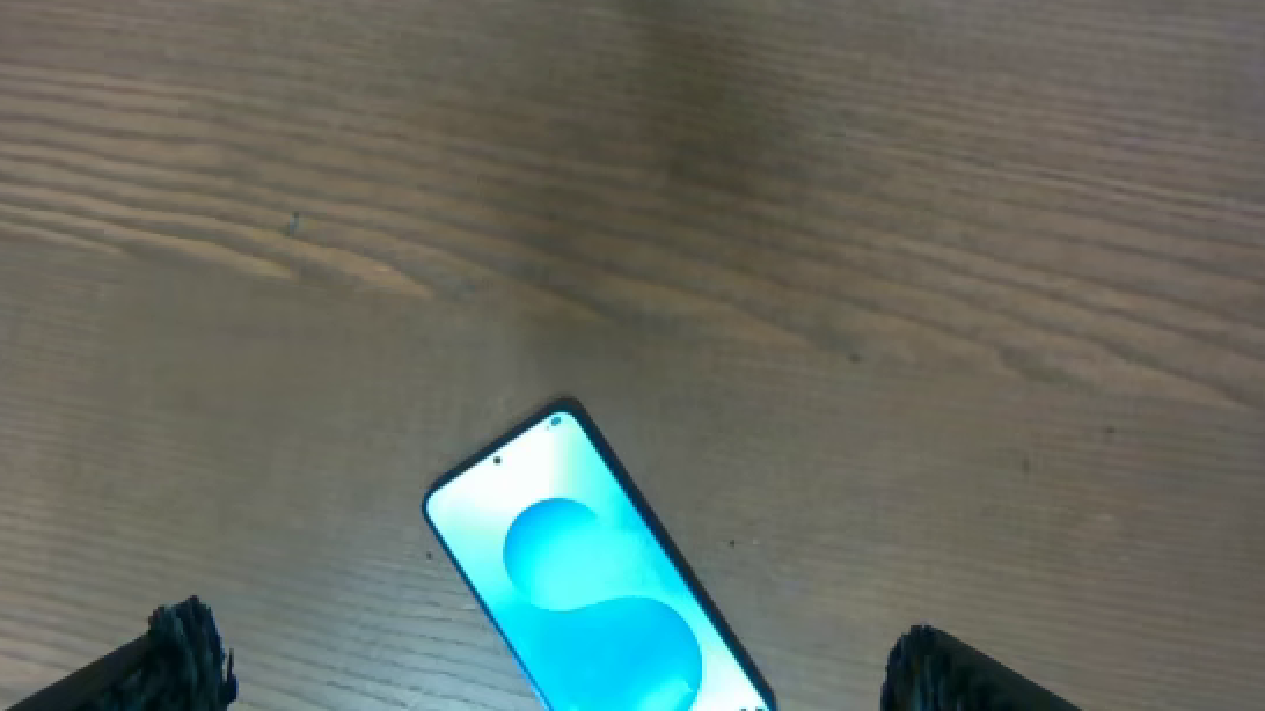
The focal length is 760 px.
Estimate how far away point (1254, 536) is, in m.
0.304
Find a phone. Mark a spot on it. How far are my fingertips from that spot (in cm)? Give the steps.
Where the fingertips would meet: at (547, 673), depth ≈ 9.5 cm
Phone: at (633, 661), depth ≈ 29.6 cm
Forward = object depth − fingertip depth = 29.6 − 9.5 = 20.1 cm
Right of the fingertips ≈ 3.2 cm
Down from the fingertips ≈ 6.7 cm
Distance = √(forward² + right² + down²) = √(20.1² + 3.2² + 6.7²) = 21.4 cm
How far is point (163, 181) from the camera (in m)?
0.328
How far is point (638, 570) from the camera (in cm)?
29.9
